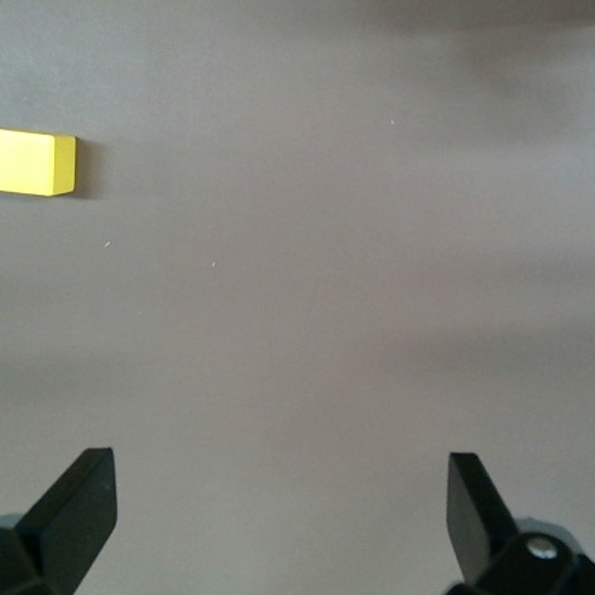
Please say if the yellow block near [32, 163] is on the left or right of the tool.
left
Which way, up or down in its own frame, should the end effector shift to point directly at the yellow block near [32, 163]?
up
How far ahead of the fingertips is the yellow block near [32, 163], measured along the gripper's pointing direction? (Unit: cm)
30.8
